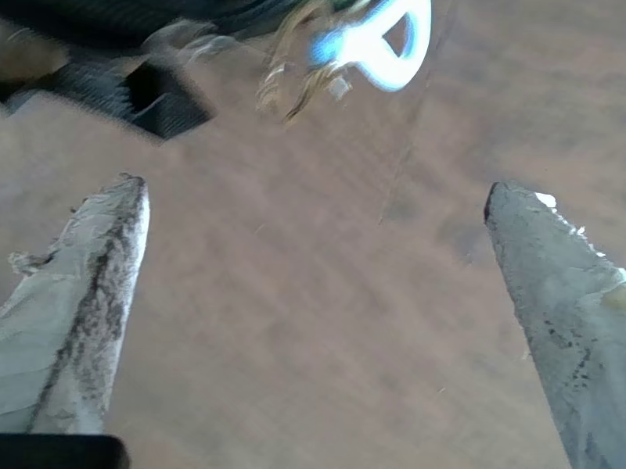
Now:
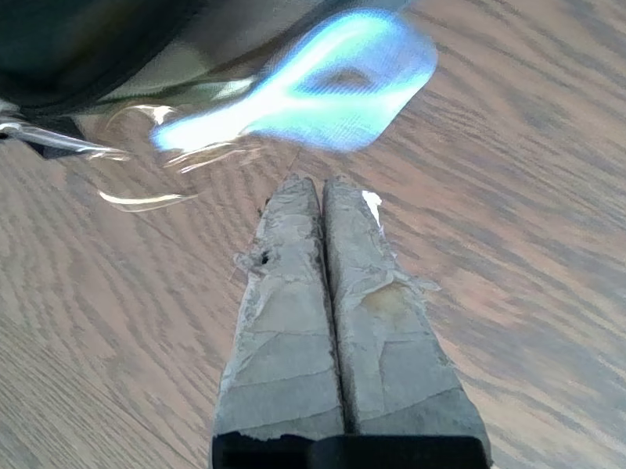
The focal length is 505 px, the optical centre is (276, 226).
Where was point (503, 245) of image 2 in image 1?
out of view
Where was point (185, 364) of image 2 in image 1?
[348, 320]
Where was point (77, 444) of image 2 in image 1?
[252, 419]
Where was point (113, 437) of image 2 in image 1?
[287, 407]
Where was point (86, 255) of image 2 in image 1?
[221, 232]
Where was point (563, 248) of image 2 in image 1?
out of view
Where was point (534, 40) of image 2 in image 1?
out of view
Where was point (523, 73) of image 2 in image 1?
out of view
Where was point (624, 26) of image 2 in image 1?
out of view
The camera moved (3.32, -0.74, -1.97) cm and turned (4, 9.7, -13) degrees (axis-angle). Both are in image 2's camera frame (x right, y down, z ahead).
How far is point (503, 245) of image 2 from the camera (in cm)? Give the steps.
Match in image 1: out of view, so can't triangulate
Depth by eye: about 23.4 cm
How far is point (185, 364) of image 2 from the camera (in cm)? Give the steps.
Match in image 1: (348, 320)
Lens distortion: small
Corrected for the turn = (348, 320) rotated by (-4, -9.7, 13) degrees = (236, 360)
Parallax in x = 236 - 185 = 51 px
Pixels from centre = 236 - 276 = -40 px
Depth = (focal length * move right - pixels from centre * move ahead) / parallax = (505 * 3.32 - (-40) * (-1.97)) / 51 = (1676.6 - 78.8) / 51 = 1597.8 / 51 = 31.3 cm
